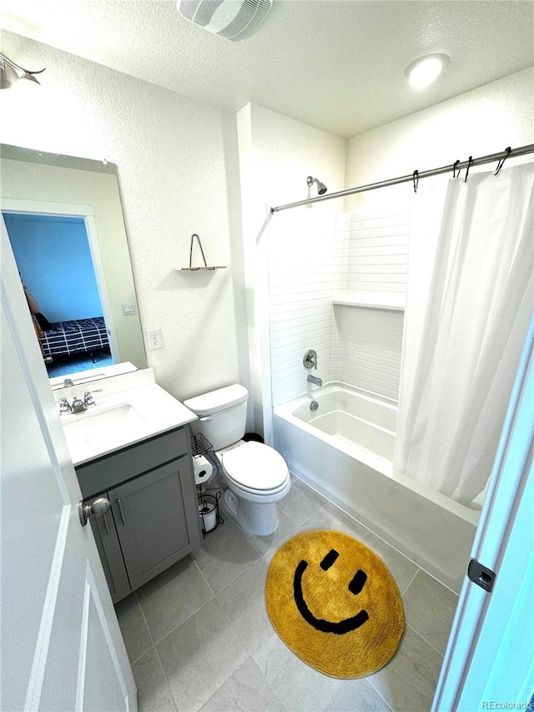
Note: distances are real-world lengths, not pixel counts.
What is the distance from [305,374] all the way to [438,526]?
52.1 inches

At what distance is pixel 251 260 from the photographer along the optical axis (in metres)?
1.93

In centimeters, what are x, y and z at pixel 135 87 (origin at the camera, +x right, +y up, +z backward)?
(-65, 132, -143)

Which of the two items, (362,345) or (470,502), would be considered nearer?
(470,502)

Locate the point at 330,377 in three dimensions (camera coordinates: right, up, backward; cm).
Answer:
(59, -20, -268)

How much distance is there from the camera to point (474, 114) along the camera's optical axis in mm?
1640

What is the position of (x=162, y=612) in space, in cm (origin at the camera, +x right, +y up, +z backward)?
(-49, -121, -137)

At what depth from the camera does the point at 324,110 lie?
1803 mm

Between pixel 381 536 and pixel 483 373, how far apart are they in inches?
43.4

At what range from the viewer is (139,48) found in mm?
1247

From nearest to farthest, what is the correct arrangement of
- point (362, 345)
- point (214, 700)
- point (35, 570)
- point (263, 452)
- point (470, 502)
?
point (35, 570)
point (214, 700)
point (470, 502)
point (263, 452)
point (362, 345)

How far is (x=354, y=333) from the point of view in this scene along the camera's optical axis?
2.48 m

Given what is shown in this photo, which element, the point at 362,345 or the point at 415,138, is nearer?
the point at 415,138

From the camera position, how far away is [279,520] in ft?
5.99

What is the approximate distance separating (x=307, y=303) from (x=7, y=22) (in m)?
1.96

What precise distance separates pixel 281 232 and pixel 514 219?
1.28 metres

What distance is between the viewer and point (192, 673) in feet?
3.81

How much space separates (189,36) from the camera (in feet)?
3.92

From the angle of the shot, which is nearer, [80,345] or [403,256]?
[80,345]

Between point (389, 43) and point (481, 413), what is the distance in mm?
1679

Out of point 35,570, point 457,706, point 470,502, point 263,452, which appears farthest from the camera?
point 263,452

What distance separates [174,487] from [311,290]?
1670mm

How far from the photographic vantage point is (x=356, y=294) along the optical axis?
243 cm
